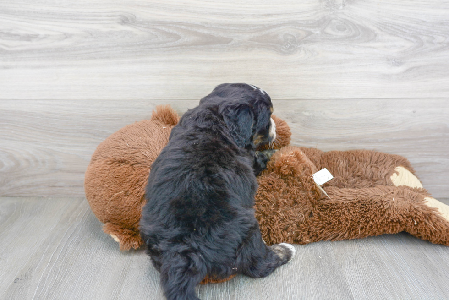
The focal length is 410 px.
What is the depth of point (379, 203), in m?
0.664
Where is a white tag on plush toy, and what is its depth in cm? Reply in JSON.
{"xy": [322, 179], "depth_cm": 71.5}
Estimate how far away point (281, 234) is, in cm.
66.8
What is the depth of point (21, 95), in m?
0.780
